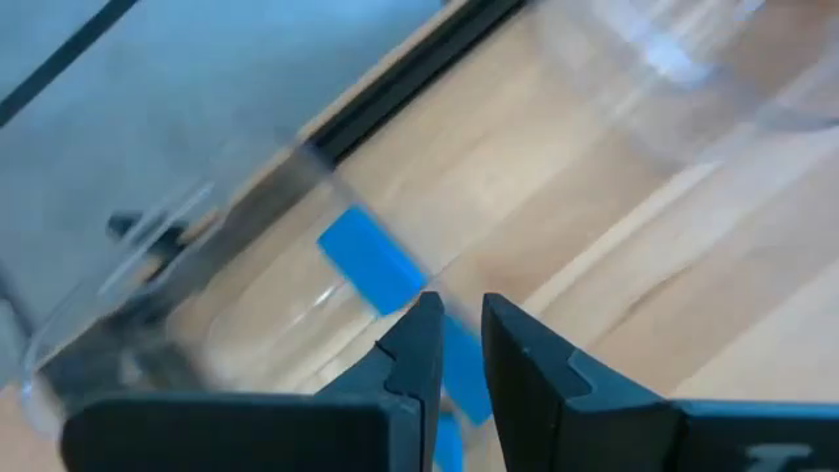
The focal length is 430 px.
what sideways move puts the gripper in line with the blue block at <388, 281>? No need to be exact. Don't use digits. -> Left: thirty-one millimetres
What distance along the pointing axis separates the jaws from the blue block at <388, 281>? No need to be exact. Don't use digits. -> One hundred thirty-four millimetres
